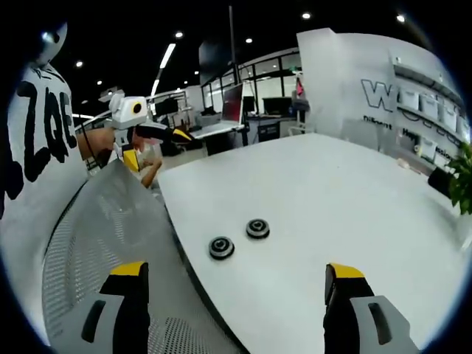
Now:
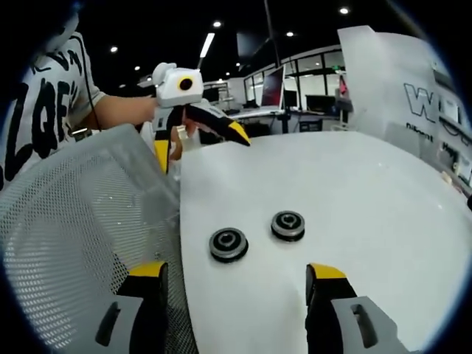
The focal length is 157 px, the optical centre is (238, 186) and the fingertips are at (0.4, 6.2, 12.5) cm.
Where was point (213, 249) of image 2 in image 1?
[212, 251]
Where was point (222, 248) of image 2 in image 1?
[218, 250]
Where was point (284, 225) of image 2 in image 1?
[255, 229]
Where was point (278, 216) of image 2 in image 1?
[250, 223]
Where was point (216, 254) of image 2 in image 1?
[214, 254]
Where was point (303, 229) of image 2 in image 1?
[268, 229]
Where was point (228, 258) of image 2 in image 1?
[223, 256]
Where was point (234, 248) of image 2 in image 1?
[226, 249]
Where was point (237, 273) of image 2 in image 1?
[231, 265]
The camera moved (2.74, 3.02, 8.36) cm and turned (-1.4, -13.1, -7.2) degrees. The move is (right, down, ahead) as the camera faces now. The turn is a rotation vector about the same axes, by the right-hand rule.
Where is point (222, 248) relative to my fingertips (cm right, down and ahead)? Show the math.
In image 1: (218, 250)
Lens distortion: small
With the camera's turn undone = (218, 250) rotated by (1.4, 13.1, 7.2) degrees = (246, 244)
Disparity in x = 246 - 222 = 24 px
Pixels from centre = 246 - 238 = 8 px
Depth = (focal length × move right - pixels from centre × move ahead) / disparity = (157 × 2.74 - 8 × 8.36) / 24 = (430.18 - 66.88) / 24 = 363.3 / 24 = 15.1 cm
Right of the camera ≈ -1.6 cm
Down from the camera ≈ 6.4 cm
Offset = (right, down, depth) - fingertips = (-1.6, 6.4, 15.1) - (0.4, 6.2, 12.5) = (-2.0, 0.2, 2.6) cm
If I closed now, would that point be between the fingertips? no
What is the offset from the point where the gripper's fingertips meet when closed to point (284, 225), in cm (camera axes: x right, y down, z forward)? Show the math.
In image 1: (255, 229)
Lens distortion: small
With the camera's turn undone = (255, 229) rotated by (1.4, 13.1, 7.2) degrees = (287, 231)
Disparity in y = 231 - 225 = 6 px, too small to triangulate
Estimated depth ≈ 17.2 cm
Right of the camera ≈ 5.4 cm
Down from the camera ≈ 4.5 cm
Offset = (right, down, depth) - fingertips = (5.4, 4.5, 17.2) - (0.4, 6.2, 12.5) = (5.0, -1.7, 4.7) cm
If I closed now, would that point be between the fingertips? no
